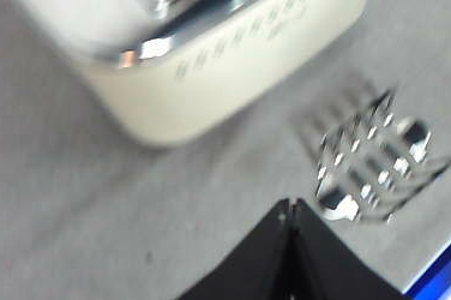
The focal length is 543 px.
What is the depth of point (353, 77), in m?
0.485
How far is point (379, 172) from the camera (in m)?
0.455
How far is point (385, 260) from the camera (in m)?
0.431
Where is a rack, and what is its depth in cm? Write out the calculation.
Pixel: (372, 158)
Edge pixels: (340, 124), (407, 202)
Apparent size = sqrt((407 - 340)^2 + (202 - 124)^2) = 103 px
True size: about 8.5 cm
Depth = focal length * true size / apparent size = 543 * 8.5 / 103 = 44.8 cm
